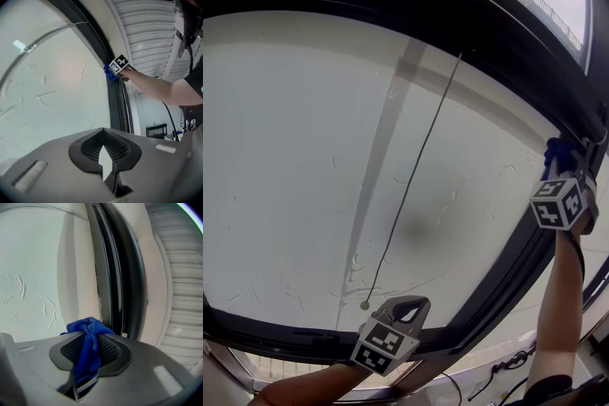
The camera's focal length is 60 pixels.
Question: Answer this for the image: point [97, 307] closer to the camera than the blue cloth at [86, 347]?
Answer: No

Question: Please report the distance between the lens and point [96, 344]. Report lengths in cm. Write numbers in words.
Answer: Nine centimetres

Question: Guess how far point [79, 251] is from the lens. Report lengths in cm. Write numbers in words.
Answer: Eleven centimetres

